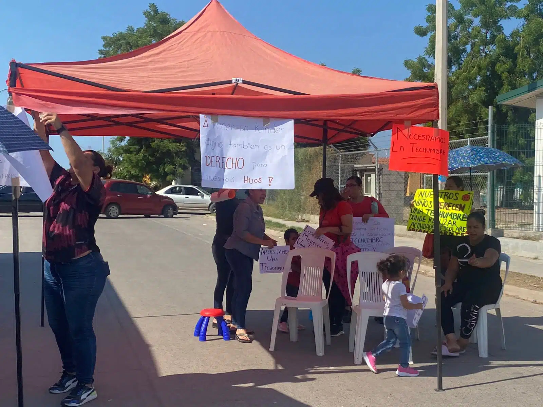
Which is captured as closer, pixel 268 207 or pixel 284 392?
pixel 284 392

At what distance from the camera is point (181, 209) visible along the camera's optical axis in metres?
27.1

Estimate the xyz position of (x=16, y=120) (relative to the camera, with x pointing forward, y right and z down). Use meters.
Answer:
(3.54, -1.65, -0.53)

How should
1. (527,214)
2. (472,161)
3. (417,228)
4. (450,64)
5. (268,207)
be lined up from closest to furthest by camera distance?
(417,228)
(472,161)
(527,214)
(268,207)
(450,64)

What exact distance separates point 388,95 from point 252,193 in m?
1.74

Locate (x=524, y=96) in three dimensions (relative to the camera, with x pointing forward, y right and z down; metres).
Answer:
(13.53, 6.24, -2.65)

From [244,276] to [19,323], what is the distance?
251cm

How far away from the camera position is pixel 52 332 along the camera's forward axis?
6098 mm

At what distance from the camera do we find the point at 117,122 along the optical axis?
6.52 m

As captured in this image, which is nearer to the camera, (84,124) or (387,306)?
(387,306)

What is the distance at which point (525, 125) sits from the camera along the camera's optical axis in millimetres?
11109

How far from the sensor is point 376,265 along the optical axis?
5.60 meters

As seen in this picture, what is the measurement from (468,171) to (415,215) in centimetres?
741

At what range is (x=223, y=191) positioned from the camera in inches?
240

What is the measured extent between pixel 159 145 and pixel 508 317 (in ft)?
92.4

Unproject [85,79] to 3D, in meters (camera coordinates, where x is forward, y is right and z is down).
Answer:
(5.06, -1.72, -1.15)

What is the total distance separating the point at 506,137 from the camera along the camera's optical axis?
38.2 ft

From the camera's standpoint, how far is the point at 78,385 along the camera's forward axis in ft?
13.5

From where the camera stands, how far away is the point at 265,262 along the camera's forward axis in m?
5.84

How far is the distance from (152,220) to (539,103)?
1488cm

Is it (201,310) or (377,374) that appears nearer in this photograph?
(377,374)

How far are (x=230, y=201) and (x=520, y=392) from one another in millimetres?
3393

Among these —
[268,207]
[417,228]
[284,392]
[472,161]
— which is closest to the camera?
[284,392]
